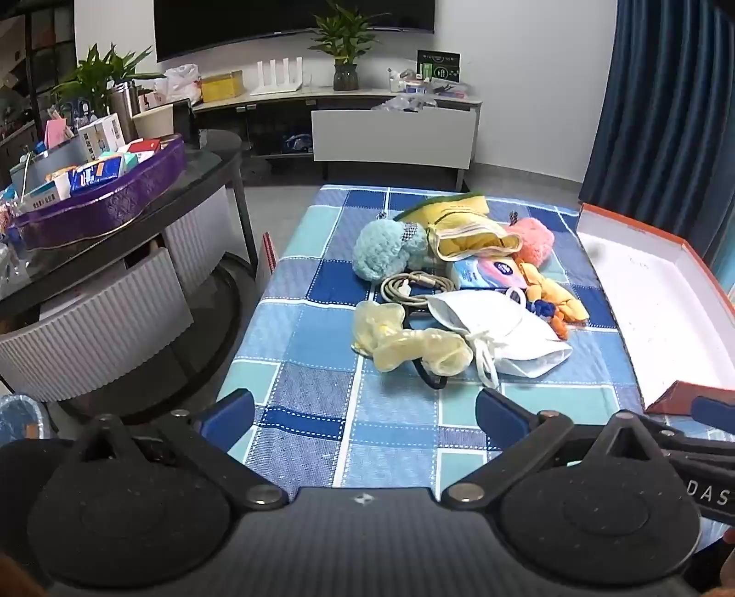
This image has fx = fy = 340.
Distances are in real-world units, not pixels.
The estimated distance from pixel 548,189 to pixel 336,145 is 115.8cm.
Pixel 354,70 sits 116.3cm from the camera.
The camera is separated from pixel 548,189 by 157.5cm.
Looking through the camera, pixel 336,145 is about 116.5cm away.
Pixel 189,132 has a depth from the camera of 63.7cm.
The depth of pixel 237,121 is 126.1cm.
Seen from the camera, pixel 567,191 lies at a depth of 159.4cm.
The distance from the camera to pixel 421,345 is 21.8cm.
